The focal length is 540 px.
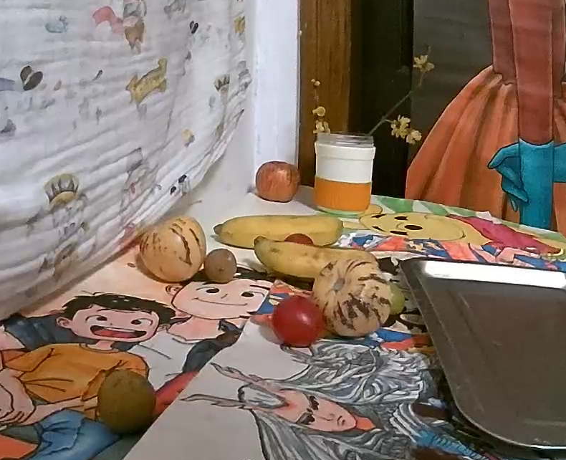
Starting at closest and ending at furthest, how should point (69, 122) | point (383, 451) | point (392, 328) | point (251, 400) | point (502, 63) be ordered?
point (383, 451) → point (251, 400) → point (69, 122) → point (392, 328) → point (502, 63)

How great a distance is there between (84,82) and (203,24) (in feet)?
0.87

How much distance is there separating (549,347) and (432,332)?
0.11 m

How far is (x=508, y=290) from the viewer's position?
470mm

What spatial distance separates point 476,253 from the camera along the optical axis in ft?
1.82

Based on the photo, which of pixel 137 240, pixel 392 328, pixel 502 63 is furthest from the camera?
pixel 502 63

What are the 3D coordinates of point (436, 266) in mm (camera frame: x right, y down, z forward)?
(148, 30, 494)

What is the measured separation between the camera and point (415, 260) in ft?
1.63

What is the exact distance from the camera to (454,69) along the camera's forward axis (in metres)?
0.96

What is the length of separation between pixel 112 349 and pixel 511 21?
957 millimetres

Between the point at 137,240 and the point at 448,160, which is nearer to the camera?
the point at 137,240

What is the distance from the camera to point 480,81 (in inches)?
37.57

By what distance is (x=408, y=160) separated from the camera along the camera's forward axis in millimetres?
1027

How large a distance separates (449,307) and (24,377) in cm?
32.4

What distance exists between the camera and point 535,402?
0.916 ft

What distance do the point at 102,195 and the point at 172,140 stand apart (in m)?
0.16

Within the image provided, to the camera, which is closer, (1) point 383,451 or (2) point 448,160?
(1) point 383,451

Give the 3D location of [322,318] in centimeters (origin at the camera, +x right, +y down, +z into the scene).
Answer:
(2.5, 5.4, 32.8)

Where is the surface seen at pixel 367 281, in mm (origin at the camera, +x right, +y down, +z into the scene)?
(53, 31, 328)

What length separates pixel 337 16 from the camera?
782 millimetres

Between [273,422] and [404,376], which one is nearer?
[273,422]

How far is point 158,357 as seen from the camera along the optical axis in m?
0.30

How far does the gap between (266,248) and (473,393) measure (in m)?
0.24
